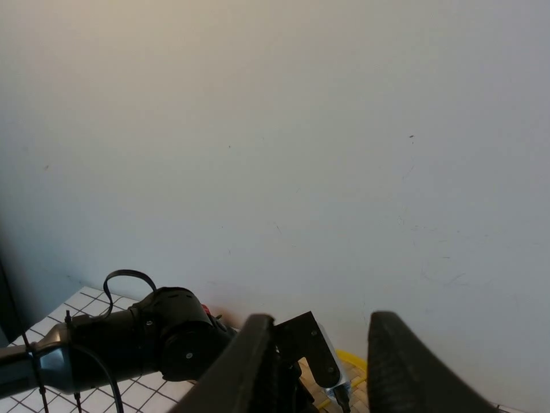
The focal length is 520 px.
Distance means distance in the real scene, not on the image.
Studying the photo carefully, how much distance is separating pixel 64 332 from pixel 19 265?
920 mm

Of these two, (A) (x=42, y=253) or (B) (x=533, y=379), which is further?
(A) (x=42, y=253)

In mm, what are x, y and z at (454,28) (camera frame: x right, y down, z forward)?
(181, -180, 522)

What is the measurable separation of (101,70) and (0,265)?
28.10 inches

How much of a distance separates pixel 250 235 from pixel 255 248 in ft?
0.079

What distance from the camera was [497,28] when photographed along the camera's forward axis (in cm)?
50.2

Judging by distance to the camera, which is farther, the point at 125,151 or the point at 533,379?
the point at 125,151

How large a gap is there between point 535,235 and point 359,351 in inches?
13.69

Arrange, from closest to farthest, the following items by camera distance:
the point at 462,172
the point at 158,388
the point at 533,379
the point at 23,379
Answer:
the point at 23,379
the point at 462,172
the point at 533,379
the point at 158,388

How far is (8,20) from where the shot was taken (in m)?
0.862

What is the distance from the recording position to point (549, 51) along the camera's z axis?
48.9 centimetres

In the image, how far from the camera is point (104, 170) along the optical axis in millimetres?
923

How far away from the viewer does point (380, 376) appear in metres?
0.101

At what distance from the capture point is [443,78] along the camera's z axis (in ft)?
1.811

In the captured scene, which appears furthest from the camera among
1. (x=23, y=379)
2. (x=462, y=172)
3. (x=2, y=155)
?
(x=2, y=155)

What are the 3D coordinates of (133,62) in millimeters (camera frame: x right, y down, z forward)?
(-203, -208, 769)

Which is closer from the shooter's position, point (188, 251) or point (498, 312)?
point (498, 312)

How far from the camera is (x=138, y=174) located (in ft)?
2.894

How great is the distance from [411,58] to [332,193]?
21.1cm

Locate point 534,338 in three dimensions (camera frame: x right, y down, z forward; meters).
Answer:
(0.331, 0.169, 0.647)

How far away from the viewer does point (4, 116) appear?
997 millimetres

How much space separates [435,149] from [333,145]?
130mm

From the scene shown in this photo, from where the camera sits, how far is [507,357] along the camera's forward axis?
0.681 metres
